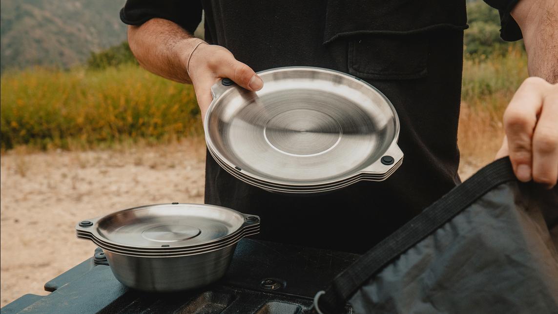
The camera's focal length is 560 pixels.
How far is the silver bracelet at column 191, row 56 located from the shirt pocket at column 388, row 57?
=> Approximately 10.9 in
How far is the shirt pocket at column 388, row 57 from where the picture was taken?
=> Approximately 30.5 in
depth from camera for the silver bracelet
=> Approximately 31.4 in
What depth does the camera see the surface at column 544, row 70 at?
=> Approximately 26.2 in
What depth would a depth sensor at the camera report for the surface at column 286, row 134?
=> Approximately 26.6 in
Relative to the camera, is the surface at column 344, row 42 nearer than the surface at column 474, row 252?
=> No
